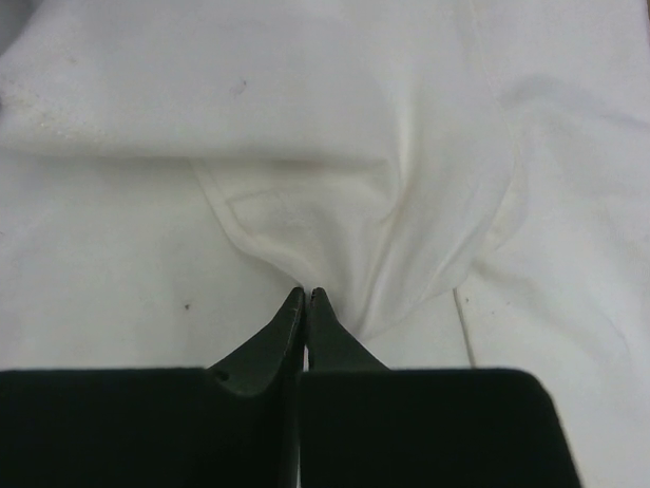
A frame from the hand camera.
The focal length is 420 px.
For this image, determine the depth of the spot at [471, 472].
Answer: 2.9 cm
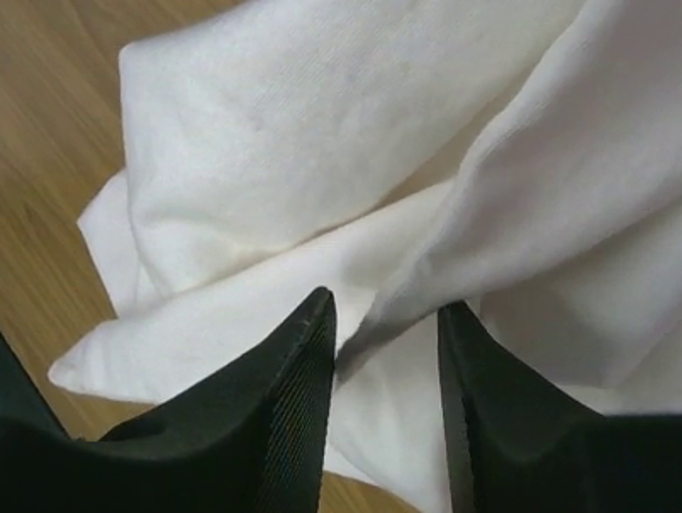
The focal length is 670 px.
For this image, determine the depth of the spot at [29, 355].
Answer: 44.9 cm
